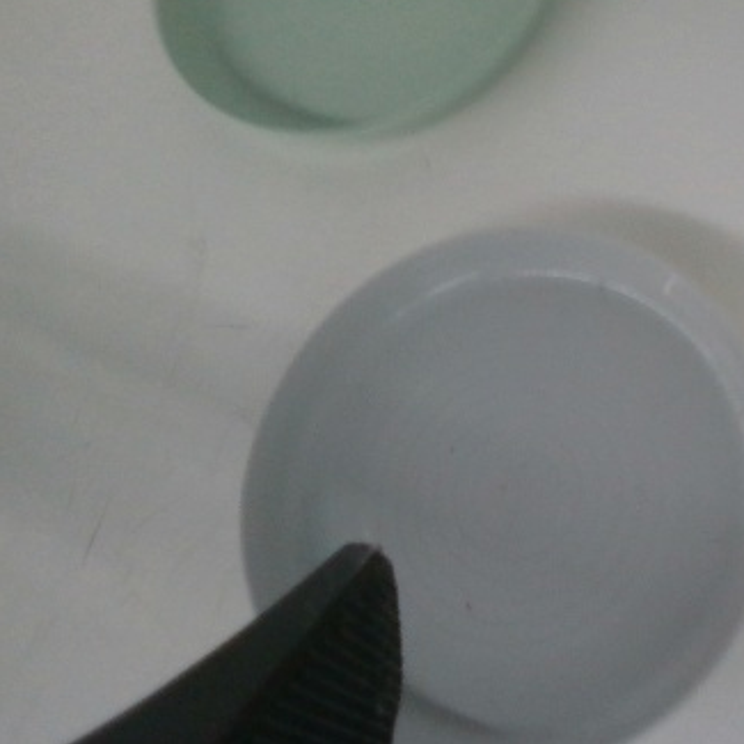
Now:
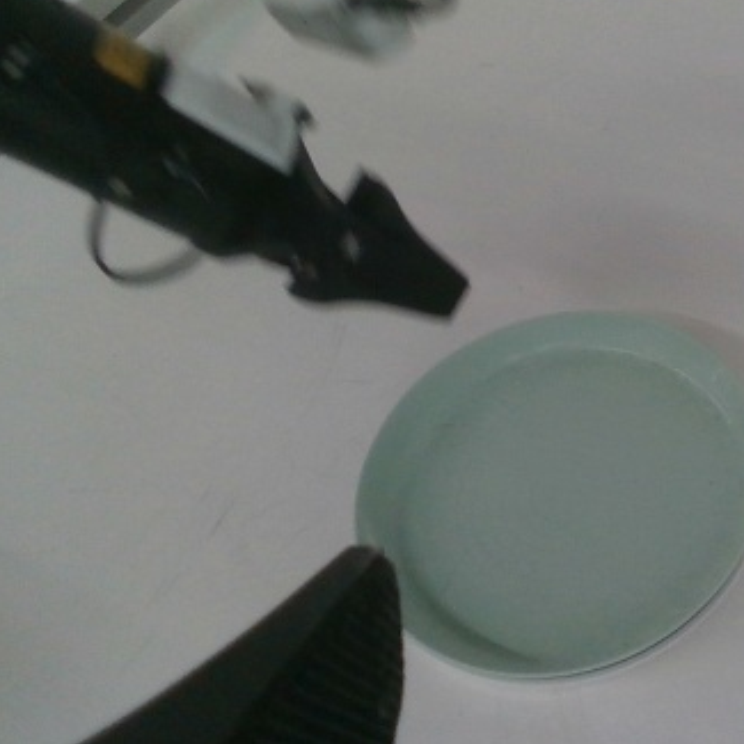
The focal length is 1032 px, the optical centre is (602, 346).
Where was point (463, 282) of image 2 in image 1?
moved
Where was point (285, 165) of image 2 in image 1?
moved
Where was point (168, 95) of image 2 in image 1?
moved
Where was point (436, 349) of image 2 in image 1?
[330, 275]
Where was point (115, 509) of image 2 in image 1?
out of view
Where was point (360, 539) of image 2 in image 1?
[260, 576]
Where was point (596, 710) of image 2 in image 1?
out of view
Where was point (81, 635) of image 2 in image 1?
out of view
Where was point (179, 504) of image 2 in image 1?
[40, 519]
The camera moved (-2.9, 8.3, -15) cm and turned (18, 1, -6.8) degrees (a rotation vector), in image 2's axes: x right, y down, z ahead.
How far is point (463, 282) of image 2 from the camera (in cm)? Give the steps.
Same point in image 1: it moved, so can't triangulate
Depth by eye: about 43.1 cm
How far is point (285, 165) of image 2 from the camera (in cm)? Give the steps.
Same point in image 1: it moved, so can't triangulate
Depth by eye: about 37.0 cm
